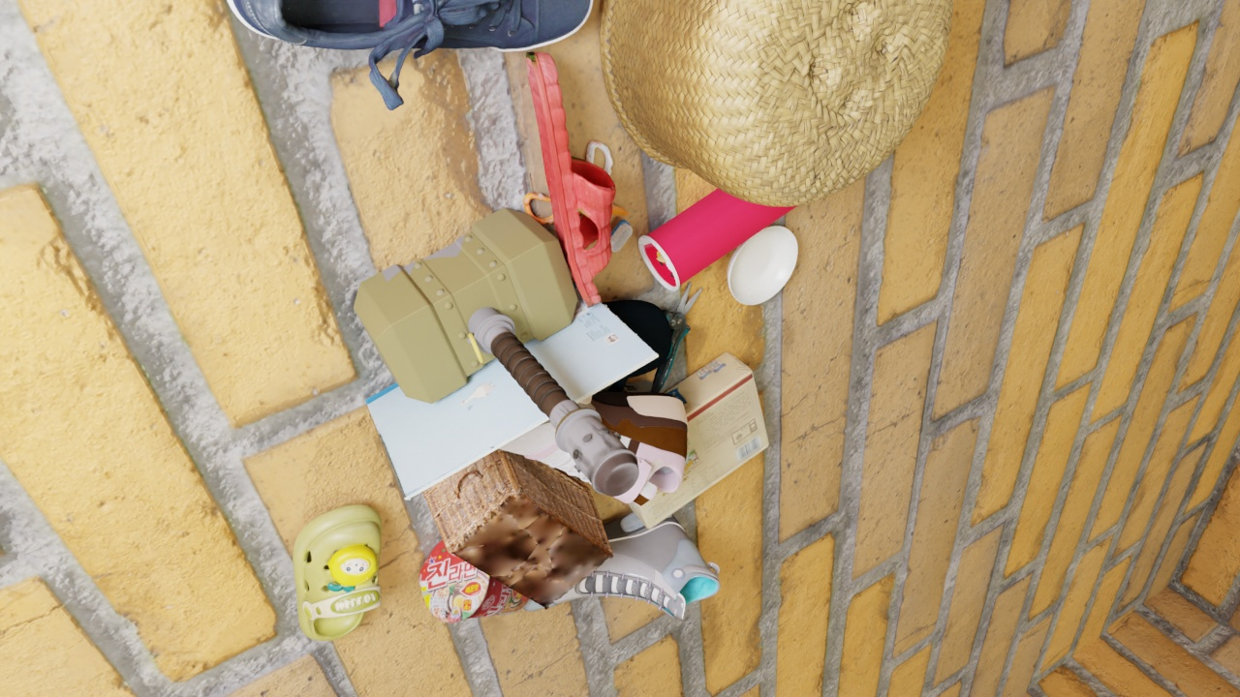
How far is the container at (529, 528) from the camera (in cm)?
99.7
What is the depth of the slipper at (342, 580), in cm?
95.1
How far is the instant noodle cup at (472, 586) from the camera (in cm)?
106.2
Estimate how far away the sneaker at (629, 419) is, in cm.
95.2
